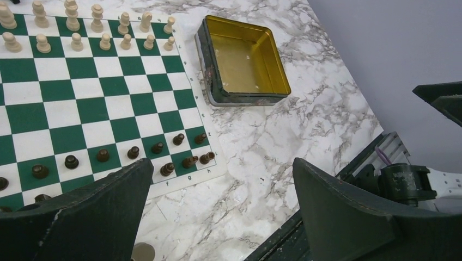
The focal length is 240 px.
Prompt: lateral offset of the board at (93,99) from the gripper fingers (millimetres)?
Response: Left: 199 mm.

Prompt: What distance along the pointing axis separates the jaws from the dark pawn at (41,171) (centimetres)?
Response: 6.8 cm.

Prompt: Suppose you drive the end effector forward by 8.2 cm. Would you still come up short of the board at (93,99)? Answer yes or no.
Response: Yes.

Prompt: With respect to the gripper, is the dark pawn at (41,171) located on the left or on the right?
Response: Left.

